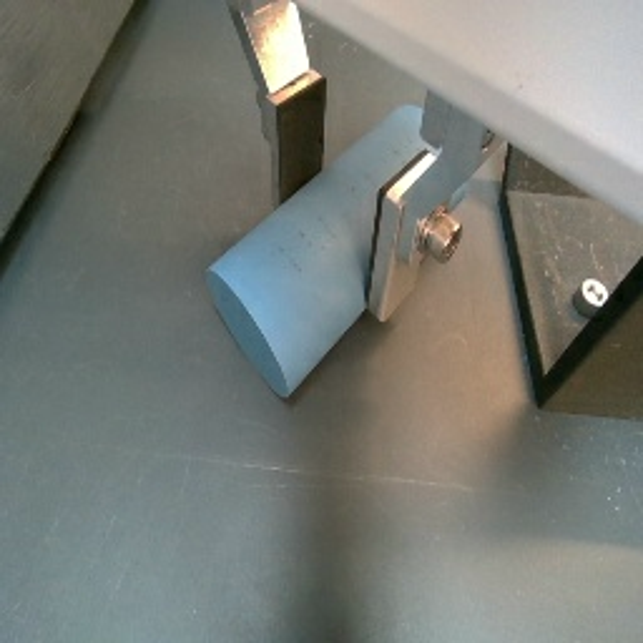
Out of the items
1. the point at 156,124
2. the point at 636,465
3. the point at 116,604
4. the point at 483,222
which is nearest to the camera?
the point at 116,604

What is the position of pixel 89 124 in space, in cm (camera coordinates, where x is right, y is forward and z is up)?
(-11.4, 19.7, 7.6)

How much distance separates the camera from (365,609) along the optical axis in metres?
0.111

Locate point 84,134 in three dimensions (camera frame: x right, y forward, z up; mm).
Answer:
(-114, 194, 71)

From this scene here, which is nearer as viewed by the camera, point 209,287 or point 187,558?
point 187,558

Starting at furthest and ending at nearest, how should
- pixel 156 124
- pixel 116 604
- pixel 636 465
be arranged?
1. pixel 156 124
2. pixel 636 465
3. pixel 116 604

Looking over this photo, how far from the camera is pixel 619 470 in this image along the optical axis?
12.9 cm

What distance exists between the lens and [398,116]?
17.6cm

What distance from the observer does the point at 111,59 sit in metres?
0.222

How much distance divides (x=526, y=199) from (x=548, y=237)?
0.017 meters

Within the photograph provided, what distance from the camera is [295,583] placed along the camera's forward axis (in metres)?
0.113

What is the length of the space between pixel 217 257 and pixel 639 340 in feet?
0.469

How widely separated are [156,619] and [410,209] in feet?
0.372

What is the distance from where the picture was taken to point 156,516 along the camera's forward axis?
0.393ft

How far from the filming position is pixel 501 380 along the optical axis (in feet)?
0.467

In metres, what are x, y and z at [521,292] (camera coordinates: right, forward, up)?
(0.082, 0.155, 0.009)

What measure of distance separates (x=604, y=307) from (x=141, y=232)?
0.167 metres

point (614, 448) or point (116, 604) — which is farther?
point (614, 448)

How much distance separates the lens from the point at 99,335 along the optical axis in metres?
0.146

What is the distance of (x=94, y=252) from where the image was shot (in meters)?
0.162

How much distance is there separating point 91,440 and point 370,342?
9.9 centimetres

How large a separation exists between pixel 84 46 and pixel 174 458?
0.173m

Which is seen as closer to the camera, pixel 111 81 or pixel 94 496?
pixel 94 496
